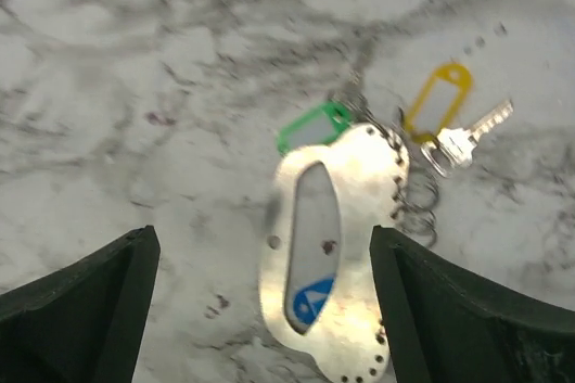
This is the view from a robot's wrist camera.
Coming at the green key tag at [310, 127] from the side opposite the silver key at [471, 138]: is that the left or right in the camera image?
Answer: Left
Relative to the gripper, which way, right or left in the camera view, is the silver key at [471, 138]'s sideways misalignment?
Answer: Right
